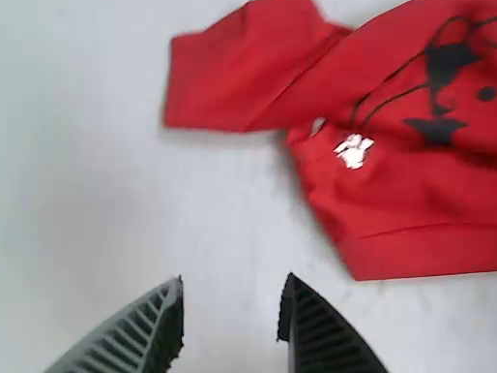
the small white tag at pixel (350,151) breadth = 0.8 in
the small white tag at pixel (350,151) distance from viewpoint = 10.7 in
